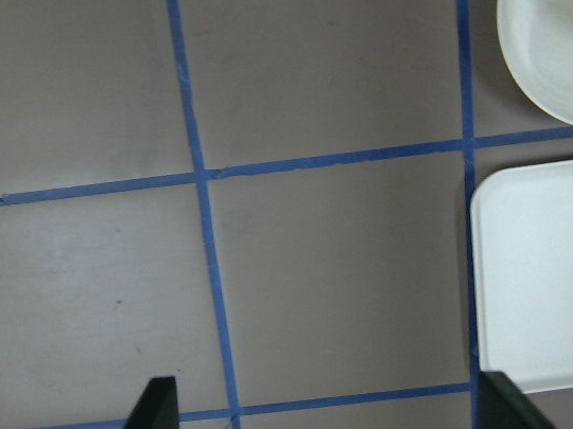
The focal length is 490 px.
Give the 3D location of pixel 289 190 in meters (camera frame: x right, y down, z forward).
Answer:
(0.002, -0.022, 0.445)

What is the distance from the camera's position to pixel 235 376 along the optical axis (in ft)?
1.600

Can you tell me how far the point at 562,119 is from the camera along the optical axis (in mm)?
401

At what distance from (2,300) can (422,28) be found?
1.497 ft

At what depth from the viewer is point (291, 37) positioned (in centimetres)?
41.4

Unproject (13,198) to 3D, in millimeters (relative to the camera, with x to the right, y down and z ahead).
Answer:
(-248, -14, 447)

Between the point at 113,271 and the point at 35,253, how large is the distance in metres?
0.073

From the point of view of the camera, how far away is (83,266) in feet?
1.515

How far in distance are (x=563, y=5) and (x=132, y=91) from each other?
370 millimetres

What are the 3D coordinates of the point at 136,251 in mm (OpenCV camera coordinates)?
(-139, 34, 458)

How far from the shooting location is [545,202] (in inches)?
17.50

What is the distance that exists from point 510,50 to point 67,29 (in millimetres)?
369

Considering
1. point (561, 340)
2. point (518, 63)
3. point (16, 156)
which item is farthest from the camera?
point (561, 340)

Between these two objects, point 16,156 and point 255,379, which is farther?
point 255,379

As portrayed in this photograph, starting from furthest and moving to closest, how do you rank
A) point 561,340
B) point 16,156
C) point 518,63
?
point 561,340
point 16,156
point 518,63

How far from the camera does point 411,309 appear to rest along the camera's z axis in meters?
0.471

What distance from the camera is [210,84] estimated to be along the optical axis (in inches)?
16.68

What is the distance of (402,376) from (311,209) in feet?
0.630

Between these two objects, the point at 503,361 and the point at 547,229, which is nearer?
the point at 547,229

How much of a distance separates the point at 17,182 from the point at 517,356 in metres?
0.496

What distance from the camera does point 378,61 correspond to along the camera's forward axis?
41.9cm

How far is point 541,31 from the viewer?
0.408 m
